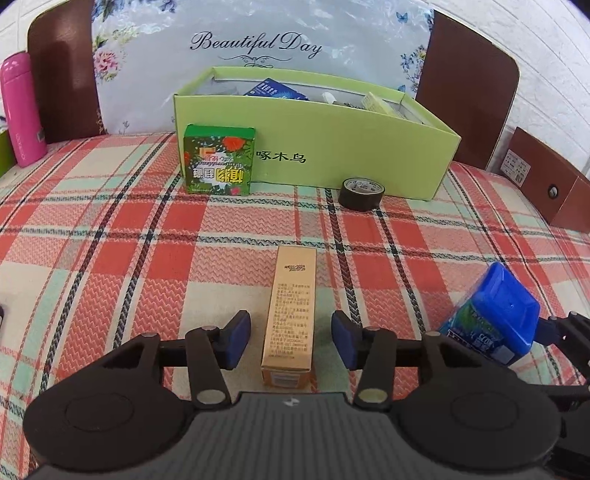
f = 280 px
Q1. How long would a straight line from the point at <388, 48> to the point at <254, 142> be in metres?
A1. 0.253 metres.

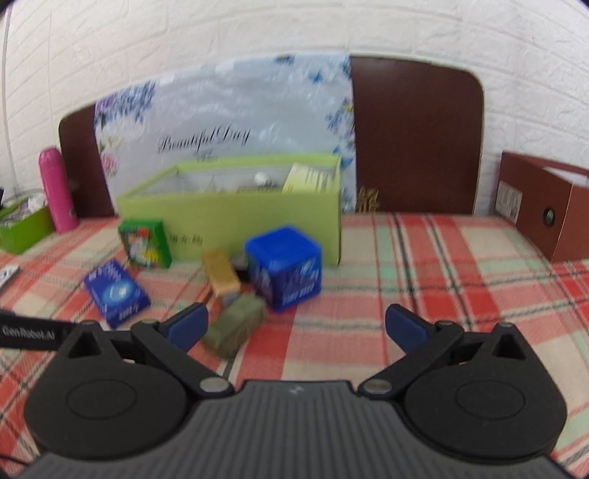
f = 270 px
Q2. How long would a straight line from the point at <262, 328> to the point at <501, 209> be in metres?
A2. 0.420 metres.

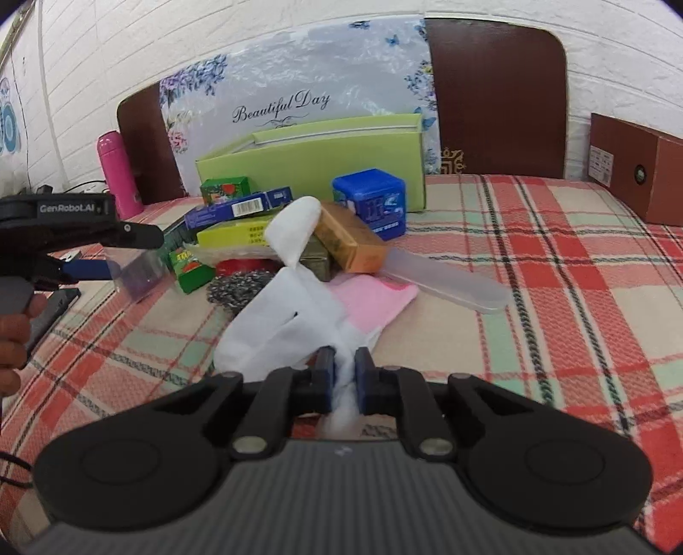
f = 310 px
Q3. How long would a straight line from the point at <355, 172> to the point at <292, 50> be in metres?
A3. 0.258 metres.

